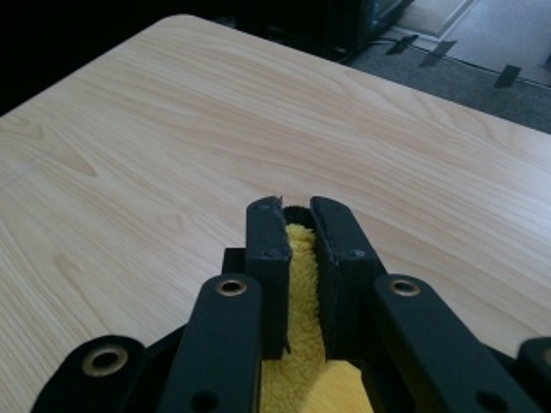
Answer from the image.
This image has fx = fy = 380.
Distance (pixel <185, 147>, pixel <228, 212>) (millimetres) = 68
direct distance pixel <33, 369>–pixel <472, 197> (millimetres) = 250
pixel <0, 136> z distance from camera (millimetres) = 286
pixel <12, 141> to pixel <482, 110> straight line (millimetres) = 1263
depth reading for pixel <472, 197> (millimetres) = 219
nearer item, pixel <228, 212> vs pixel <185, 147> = pixel <228, 212>
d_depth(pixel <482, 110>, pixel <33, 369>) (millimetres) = 1004
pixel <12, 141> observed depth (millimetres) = 281
